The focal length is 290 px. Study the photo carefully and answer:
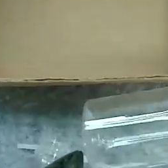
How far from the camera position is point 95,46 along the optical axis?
19.5cm

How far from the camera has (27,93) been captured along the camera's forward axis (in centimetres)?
20.6

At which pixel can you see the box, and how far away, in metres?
[88, 7], 0.199 metres

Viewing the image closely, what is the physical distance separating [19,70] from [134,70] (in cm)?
7.9

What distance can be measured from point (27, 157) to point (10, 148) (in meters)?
0.014

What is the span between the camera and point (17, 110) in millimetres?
206

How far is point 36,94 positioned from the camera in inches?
8.02

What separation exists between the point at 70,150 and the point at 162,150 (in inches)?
2.35

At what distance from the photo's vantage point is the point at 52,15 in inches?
8.07

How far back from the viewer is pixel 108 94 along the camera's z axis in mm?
190

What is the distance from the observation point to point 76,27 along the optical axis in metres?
0.200

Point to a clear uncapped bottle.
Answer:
[166, 125]

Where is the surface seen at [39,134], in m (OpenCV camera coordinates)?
(-0.030, 0.034, 0.200)

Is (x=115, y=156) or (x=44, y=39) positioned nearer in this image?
(x=115, y=156)

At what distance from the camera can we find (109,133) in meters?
0.186

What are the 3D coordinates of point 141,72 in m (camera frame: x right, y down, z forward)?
(0.036, -0.007, 0.184)

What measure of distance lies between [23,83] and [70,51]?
0.042 metres

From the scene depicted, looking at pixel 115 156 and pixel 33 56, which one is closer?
pixel 115 156
